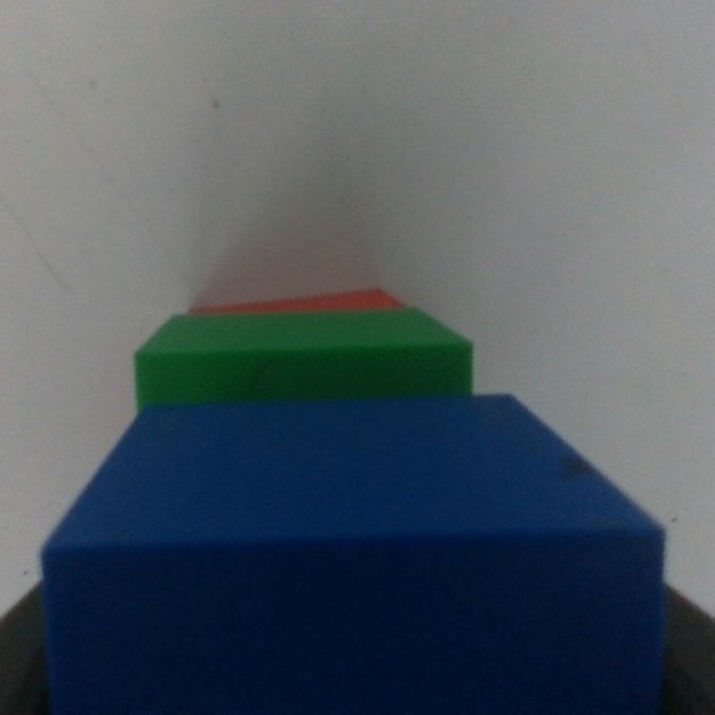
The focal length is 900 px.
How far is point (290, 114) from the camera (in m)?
0.22
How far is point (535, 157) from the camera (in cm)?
22.4
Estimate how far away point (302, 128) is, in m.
0.22
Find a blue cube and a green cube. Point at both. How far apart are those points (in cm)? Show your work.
Blue cube: at (362, 557), depth ≈ 8.5 cm
Green cube: at (344, 354), depth ≈ 16.5 cm
Difference across the image ≈ 2.0 cm
Depth difference = 16.5 − 8.5 = 8.0 cm
Straight-line distance = √(difference across the image² + depth difference²) = √(2.0² + 8.0²) = 8.2 cm
